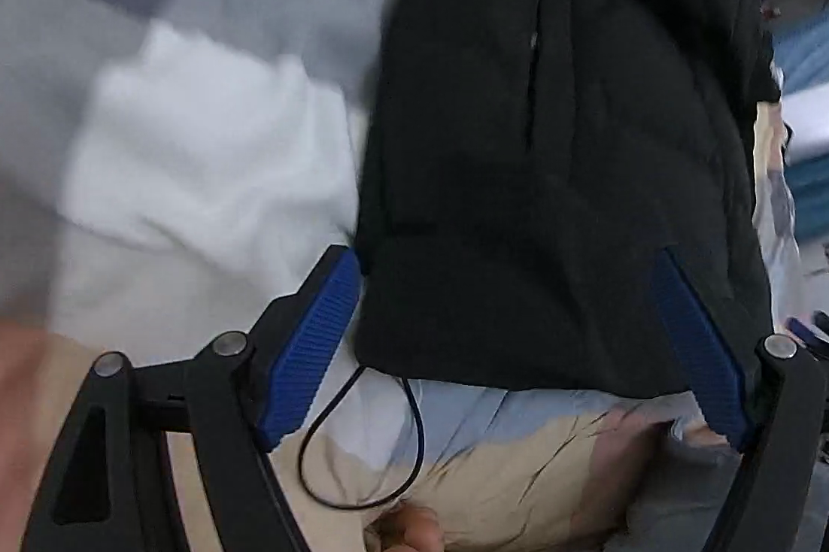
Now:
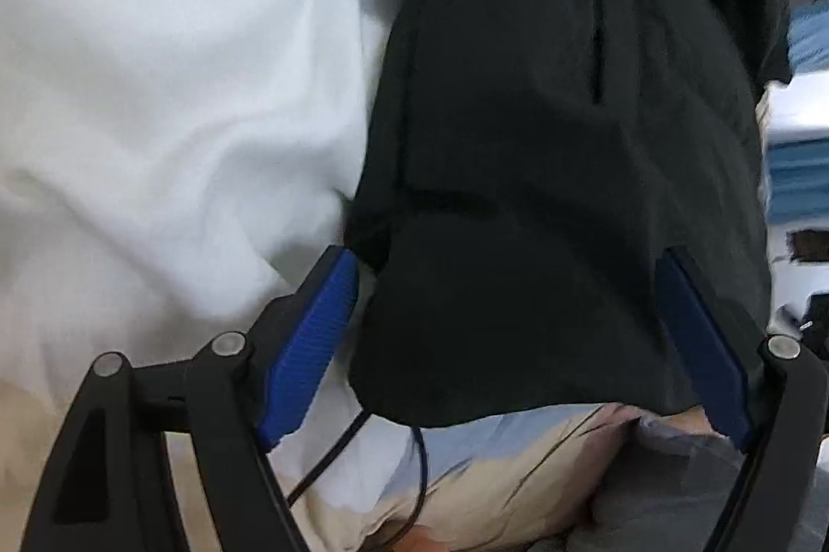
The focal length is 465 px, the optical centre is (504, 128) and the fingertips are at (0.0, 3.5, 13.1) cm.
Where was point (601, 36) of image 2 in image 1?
[534, 99]
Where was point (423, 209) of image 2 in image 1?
[398, 236]
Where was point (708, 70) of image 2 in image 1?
[653, 108]
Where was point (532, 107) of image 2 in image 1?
[466, 164]
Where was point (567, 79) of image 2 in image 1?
[497, 140]
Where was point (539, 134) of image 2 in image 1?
[472, 182]
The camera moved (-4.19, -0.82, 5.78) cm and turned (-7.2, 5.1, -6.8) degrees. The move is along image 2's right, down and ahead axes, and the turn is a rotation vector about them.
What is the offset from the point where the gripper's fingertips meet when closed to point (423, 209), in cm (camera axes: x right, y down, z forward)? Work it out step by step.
Same point in image 1: (398, 236)
Lens distortion: small
Without the rotation = (398, 236) rotated by (7.2, -5.1, 6.8) degrees = (347, 162)
Disparity in x = 347 − 423 = -76 px
Pixels from centre = 347 − 504 = -157 px
Depth = (focal length × move right − pixels from centre × move ahead) ÷ disparity = (465 × (-4.19) − (-157) × 5.78) ÷ (-76) = (-1948.35 − (-907.46)) ÷ (-76) = -1040.89 ÷ (-76) = 13.7 cm
Right of the camera = (x − centre x) × depth ÷ focal length = (423 − 504) × 13.7 ÷ 465 = -2.4 cm
Down from the camera = (y − centre y) × depth ÷ focal length = (209 − 128) × 13.7 ÷ 465 = 2.4 cm
Offset = (right, down, depth) − fingertips = (-2.4, 2.4, 13.7) − (0.0, 3.5, 13.1) = (-2.4, -1.1, 0.6) cm
Between the fingers? maybe
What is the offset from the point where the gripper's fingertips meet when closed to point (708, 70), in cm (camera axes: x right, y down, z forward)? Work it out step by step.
Same point in image 1: (653, 108)
Lens distortion: too large to triangulate
Depth by eye ≈ 25.7 cm
Right of the camera ≈ 12.2 cm
Down from the camera ≈ -3.5 cm
Offset = (right, down, depth) − fingertips = (12.2, -3.5, 25.7) − (0.0, 3.5, 13.1) = (12.2, -7.0, 12.6) cm
Between the fingers? no
